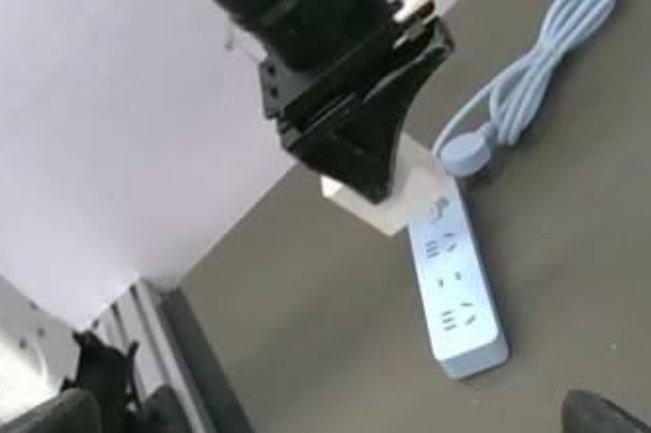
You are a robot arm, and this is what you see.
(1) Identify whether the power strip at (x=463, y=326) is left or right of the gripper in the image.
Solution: Right.
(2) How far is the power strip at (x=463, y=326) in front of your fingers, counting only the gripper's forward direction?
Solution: 22.3 cm.
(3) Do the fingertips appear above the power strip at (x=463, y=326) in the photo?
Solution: No.
